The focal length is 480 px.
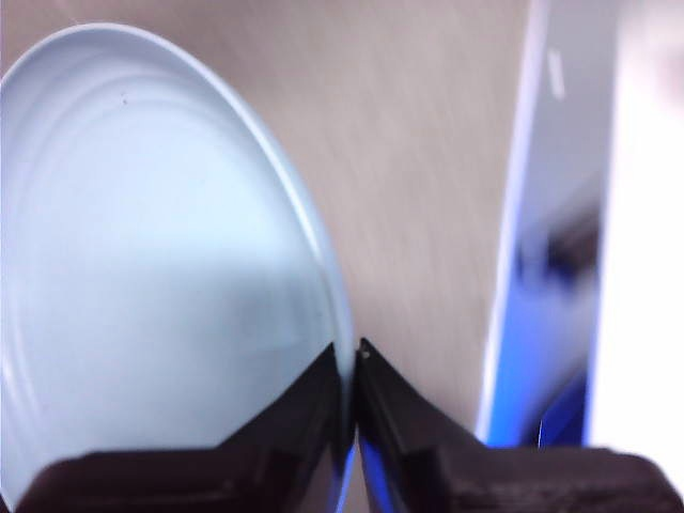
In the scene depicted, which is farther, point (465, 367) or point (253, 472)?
point (465, 367)

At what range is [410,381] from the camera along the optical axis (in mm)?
284

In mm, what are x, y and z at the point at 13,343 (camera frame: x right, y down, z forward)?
(-143, 37, 207)

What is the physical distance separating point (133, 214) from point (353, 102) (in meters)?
0.245

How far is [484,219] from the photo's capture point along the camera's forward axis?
12.20 inches

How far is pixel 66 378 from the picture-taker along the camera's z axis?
0.197m

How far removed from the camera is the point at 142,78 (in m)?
0.155

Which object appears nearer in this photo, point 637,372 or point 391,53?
point 637,372

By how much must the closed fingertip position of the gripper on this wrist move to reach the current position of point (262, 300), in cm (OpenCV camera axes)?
(-2.7, -1.3, 1.8)

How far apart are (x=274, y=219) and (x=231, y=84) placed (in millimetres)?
322

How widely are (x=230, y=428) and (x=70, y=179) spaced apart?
0.109 m

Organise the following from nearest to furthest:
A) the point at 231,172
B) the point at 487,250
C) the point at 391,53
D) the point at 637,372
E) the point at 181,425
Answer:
the point at 231,172
the point at 181,425
the point at 637,372
the point at 487,250
the point at 391,53

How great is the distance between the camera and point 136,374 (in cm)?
18.1

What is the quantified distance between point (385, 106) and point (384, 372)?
0.294m

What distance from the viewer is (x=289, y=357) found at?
0.149m

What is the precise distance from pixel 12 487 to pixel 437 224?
258 millimetres

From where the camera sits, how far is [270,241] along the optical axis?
0.146m

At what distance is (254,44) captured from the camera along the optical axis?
1.420 feet

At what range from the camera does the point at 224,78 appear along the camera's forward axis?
42.8 cm

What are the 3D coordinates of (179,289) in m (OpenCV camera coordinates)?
(-0.059, 0.011, 0.167)

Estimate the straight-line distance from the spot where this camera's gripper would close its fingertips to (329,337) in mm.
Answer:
9

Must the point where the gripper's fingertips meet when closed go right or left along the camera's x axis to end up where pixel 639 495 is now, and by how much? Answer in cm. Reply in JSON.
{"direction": "right", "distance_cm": 3.1}

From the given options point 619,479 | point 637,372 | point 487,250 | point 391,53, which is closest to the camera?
point 619,479

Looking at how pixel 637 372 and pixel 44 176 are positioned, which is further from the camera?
pixel 637 372

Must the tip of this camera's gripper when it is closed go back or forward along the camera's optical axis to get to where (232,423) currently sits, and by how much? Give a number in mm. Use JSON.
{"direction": "forward", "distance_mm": 30}

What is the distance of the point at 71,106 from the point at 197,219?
64 mm

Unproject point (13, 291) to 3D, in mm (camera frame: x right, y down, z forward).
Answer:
(-140, 14, 203)
